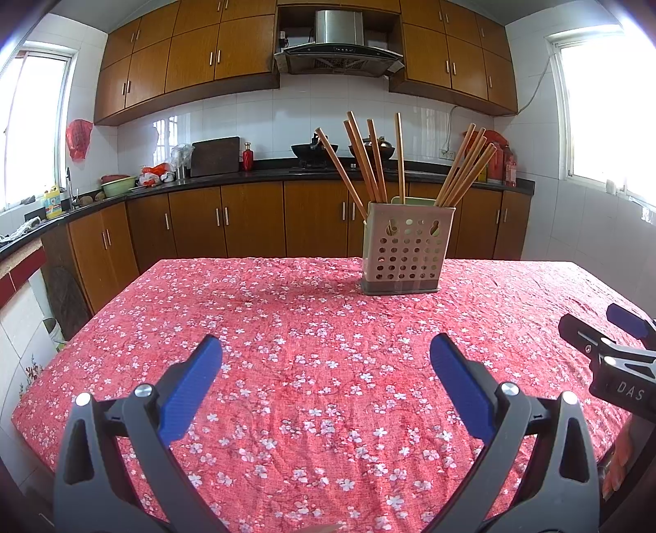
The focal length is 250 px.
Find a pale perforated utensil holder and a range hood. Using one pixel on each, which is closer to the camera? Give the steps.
Pale perforated utensil holder: pixel (406, 239), depth ≈ 35.3 cm
Range hood: pixel (340, 51), depth ≈ 116.5 cm
Depths: 35.3 < 116.5
Closer to the camera: pale perforated utensil holder
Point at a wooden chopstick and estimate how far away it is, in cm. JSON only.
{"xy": [351, 189], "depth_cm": 31.9}
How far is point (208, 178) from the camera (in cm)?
145.9
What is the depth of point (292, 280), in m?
0.429
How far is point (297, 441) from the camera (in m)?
0.164
